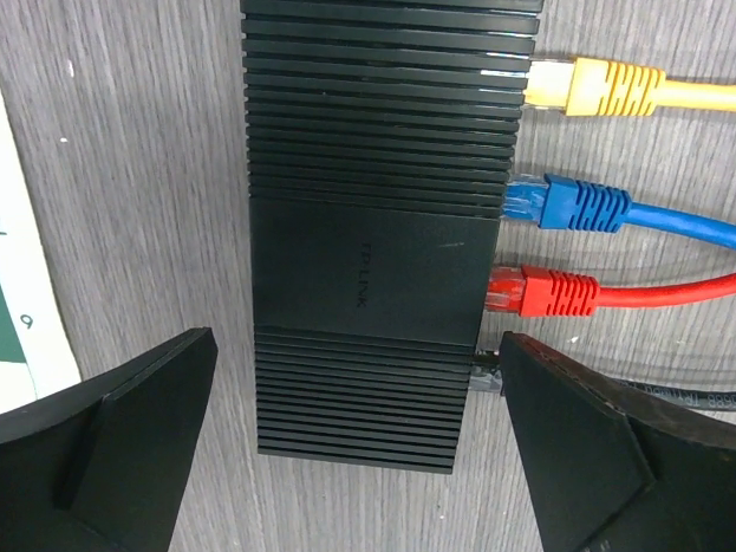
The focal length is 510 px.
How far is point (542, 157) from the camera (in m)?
0.146
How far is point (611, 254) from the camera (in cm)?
15.7
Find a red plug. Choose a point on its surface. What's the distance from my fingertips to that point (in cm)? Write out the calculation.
Where the fingertips would meet: pixel (353, 338), depth ≈ 14.9 cm
Red plug: pixel (529, 291), depth ≈ 14.6 cm
Forward = object depth − fingertip depth = 14.6 − 14.9 = -0.3 cm
Right of the fingertips ≈ 5.0 cm
Down from the fingertips ≈ -1.4 cm
Distance = √(forward² + right² + down²) = √((-0.3)² + 5.0² + (-1.4)²) = 5.2 cm
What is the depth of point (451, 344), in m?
0.146
